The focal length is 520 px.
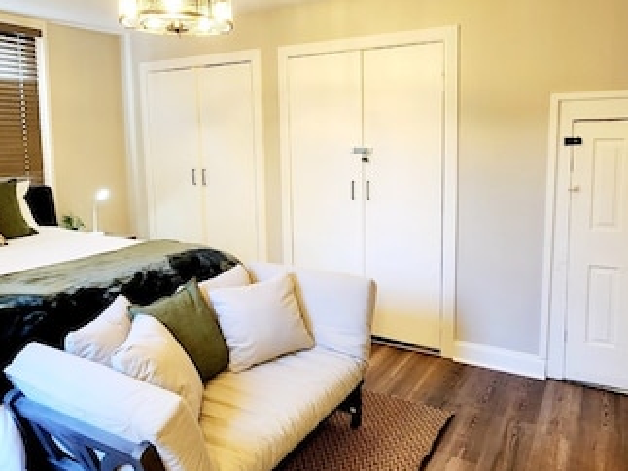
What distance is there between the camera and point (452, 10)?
3.00 metres

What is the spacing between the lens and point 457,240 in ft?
10.6

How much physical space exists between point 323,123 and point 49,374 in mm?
2416

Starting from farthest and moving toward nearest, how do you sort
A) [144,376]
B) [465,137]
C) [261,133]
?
[261,133], [465,137], [144,376]

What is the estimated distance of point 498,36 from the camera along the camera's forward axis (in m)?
2.90

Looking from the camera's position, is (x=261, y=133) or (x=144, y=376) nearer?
(x=144, y=376)

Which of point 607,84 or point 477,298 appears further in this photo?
point 477,298

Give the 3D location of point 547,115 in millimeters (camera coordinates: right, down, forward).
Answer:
(1270, -658, 2841)

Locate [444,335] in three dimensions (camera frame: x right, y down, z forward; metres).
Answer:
(0.82, 0.62, 3.38)

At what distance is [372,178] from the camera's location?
3.46 m

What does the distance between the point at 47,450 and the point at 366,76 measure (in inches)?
104

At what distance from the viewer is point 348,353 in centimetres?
237

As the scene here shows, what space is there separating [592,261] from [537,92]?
0.96 meters

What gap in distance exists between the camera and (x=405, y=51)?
318 cm

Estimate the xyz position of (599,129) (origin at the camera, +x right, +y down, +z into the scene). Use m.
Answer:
(1.48, -0.56, 2.72)

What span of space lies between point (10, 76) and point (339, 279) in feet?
9.85

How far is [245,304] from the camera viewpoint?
2.29 meters

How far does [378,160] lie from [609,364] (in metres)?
1.73

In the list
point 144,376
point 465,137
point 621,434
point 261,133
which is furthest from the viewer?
point 261,133

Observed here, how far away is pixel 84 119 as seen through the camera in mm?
4201

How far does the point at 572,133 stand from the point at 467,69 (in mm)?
683

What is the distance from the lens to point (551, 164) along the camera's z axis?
2.86m

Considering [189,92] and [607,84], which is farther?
[189,92]
